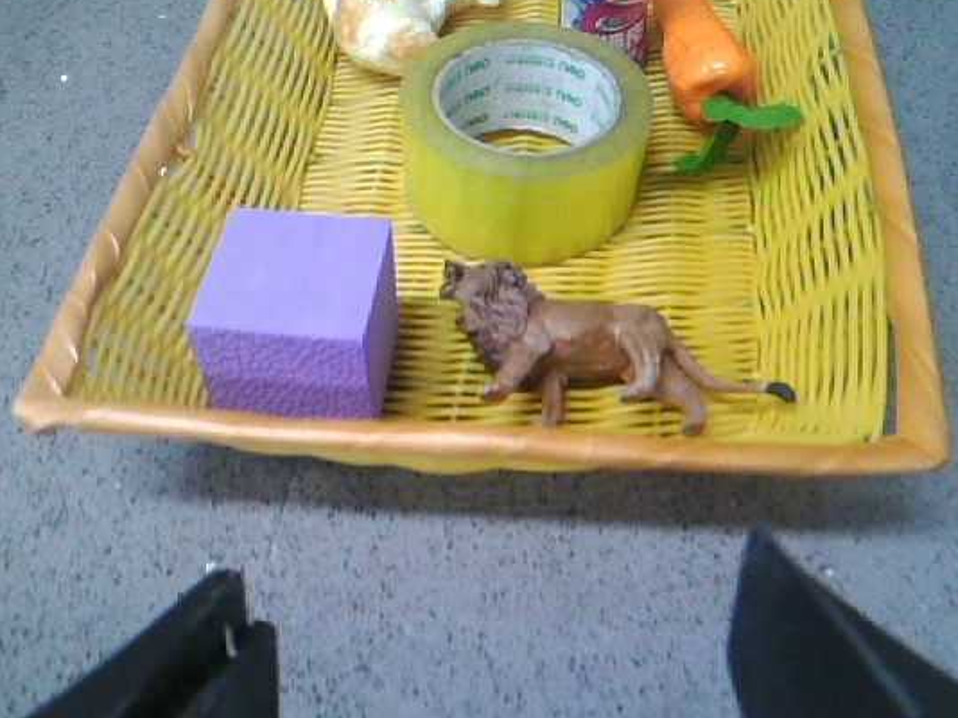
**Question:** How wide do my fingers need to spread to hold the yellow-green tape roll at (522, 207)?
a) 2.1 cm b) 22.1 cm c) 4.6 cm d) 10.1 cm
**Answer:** d

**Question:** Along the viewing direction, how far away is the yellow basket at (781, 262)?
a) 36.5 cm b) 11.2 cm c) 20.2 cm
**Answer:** a

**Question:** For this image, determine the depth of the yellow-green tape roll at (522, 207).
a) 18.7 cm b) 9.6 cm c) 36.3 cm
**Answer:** c

